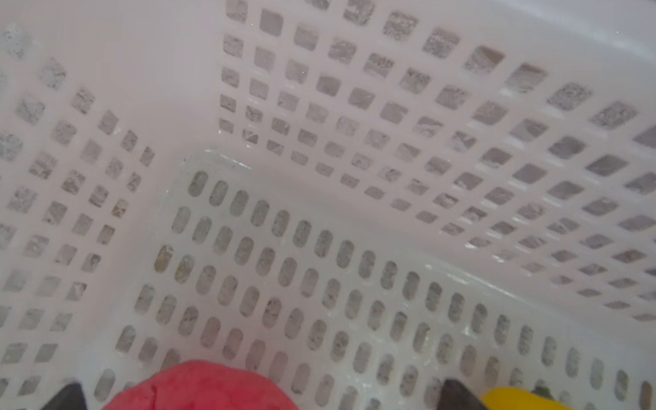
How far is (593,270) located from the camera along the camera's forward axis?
0.16 meters

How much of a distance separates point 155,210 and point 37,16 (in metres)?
0.09

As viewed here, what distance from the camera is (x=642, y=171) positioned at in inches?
4.63

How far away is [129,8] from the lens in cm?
10.2

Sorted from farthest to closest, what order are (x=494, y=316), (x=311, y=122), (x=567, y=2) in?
(x=494, y=316)
(x=311, y=122)
(x=567, y=2)

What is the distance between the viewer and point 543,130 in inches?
4.71

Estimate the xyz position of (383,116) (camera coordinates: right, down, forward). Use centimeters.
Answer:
(1.6, -2.6, 13.0)

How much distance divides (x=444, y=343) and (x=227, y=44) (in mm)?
138

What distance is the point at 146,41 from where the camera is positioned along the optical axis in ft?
0.38

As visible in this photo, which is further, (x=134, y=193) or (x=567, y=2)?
(x=134, y=193)

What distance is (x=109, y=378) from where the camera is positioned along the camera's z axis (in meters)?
0.15

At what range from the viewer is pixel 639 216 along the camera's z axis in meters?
0.14

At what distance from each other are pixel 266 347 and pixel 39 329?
80 millimetres

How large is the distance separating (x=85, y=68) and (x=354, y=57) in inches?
2.92

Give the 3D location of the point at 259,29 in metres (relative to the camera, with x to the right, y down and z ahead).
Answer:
(-0.020, -0.046, 0.113)

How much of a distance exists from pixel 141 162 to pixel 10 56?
0.220 feet

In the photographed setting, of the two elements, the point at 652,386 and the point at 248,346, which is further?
the point at 652,386

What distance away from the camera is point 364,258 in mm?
181

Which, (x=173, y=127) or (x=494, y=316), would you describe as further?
(x=494, y=316)

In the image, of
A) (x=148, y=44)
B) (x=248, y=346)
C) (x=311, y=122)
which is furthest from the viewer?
(x=248, y=346)

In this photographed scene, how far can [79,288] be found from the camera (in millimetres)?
143

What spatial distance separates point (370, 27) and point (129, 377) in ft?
0.46

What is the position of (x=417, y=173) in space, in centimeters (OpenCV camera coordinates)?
(2.8, -1.1, 14.6)
